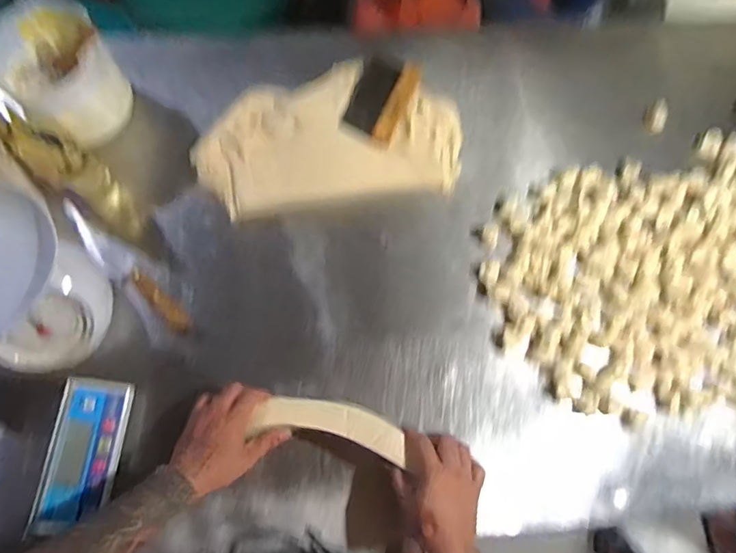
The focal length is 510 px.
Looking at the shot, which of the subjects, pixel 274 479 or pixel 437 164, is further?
pixel 437 164

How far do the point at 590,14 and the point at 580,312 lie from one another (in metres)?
0.778

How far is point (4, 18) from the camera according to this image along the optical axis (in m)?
0.739

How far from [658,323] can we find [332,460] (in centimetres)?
52.8

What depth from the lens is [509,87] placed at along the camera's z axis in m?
0.915

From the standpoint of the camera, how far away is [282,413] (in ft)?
2.192

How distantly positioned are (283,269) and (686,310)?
624 millimetres

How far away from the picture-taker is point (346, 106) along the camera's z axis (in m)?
0.845

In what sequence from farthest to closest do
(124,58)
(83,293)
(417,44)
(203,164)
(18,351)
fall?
(417,44) → (124,58) → (203,164) → (83,293) → (18,351)

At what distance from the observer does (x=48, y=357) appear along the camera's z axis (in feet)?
2.233

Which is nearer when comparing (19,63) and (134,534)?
(134,534)

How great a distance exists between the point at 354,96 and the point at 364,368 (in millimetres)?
446

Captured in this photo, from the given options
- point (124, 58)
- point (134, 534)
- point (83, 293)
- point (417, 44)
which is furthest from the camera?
point (417, 44)

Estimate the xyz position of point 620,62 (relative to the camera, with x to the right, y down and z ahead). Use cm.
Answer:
(53.9, -45.9, 110.1)

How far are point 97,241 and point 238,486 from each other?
17.27 inches

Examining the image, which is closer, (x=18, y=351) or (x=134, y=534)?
(x=134, y=534)

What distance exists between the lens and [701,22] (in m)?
1.216

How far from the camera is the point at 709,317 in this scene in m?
0.813

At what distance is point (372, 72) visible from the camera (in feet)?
2.799

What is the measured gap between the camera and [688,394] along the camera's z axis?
76.3 centimetres

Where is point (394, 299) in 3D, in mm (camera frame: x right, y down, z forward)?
(40, 35, 800)

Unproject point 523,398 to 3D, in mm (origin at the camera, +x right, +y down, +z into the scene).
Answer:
(227, 177, 764)

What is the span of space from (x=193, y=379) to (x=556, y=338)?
0.537 m
